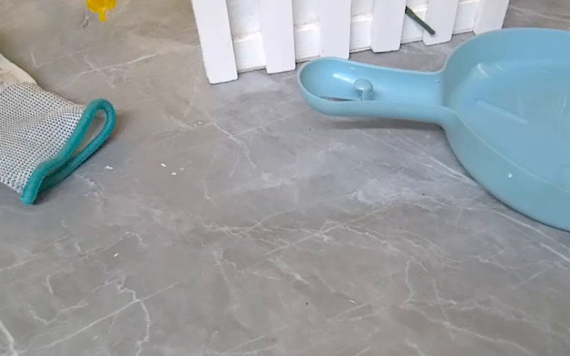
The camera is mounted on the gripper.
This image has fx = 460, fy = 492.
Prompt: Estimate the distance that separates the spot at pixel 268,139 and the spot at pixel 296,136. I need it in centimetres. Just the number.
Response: 1.6

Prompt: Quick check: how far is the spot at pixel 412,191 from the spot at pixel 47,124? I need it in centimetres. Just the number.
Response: 19.5

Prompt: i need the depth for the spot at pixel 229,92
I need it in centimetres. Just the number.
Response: 29.9

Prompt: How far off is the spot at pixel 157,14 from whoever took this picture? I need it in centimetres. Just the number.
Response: 37.4

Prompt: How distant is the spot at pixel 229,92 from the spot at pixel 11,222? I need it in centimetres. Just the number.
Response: 14.0

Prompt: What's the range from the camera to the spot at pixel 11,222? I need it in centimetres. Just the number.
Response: 23.1

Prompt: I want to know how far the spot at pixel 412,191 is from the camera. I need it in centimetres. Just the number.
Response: 23.3

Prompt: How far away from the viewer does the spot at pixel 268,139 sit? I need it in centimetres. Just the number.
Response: 26.6

